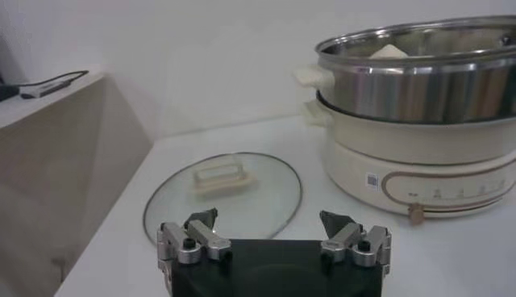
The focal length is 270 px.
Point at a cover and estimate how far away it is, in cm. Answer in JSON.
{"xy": [223, 194], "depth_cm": 47.6}
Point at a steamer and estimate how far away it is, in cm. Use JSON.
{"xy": [419, 89], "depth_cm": 27.8}
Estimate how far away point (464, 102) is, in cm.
27.0
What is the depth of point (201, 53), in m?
0.656
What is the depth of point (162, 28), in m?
0.626
